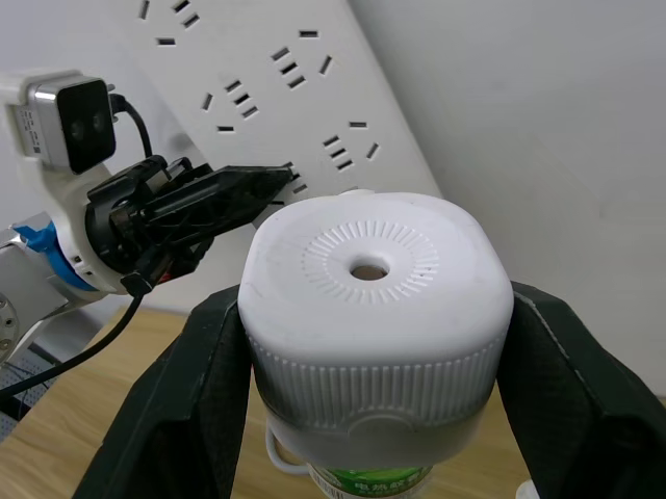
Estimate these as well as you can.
### Suppose the robot picks up the power strip, then the white cap at x=376, y=369. Which way does its hand move between the picks, right or left?
right

### Dragging the mouse pointer from the white cap at x=376, y=369 to the power strip in this image, which way would it move, left or right?
left

### If a point cloud filter discards everything nearer than a cutoff distance, which of the power strip or the white cap at x=376, y=369 could survive while the other is cut?
the power strip

### Does the white cap at x=376, y=369 fall short of being as close to the camera as the power strip?
no

